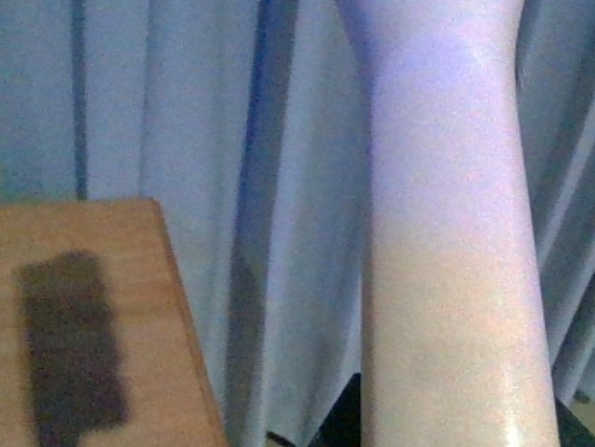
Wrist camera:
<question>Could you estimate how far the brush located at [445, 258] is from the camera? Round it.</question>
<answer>The depth is 3 in.</answer>
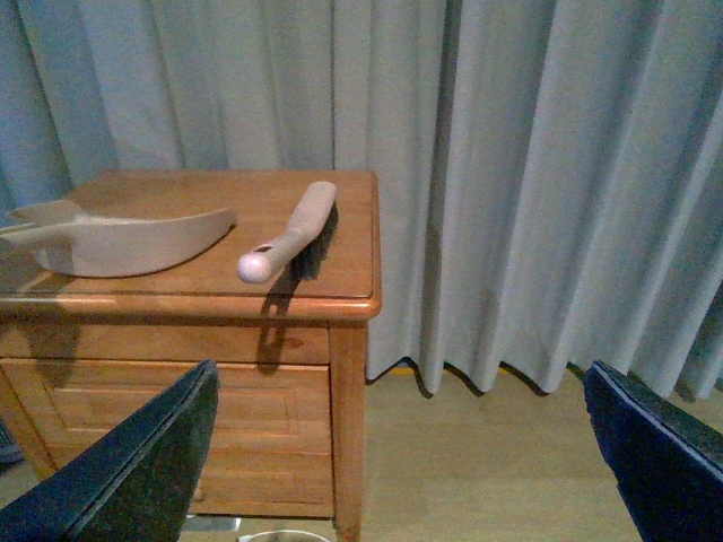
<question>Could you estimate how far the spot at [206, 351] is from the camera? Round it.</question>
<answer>The depth is 20 in.</answer>
